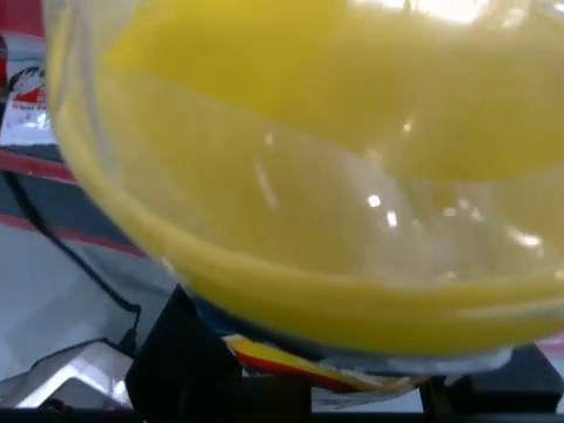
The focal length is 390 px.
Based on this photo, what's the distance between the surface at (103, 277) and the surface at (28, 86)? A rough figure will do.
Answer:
0.62 m
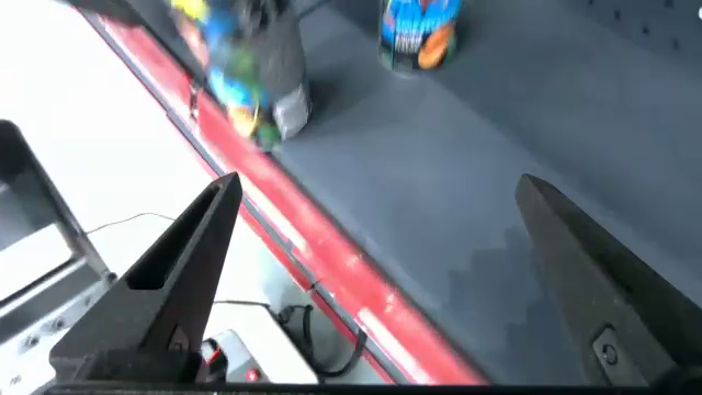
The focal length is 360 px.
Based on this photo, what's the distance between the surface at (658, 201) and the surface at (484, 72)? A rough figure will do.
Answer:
0.15 m
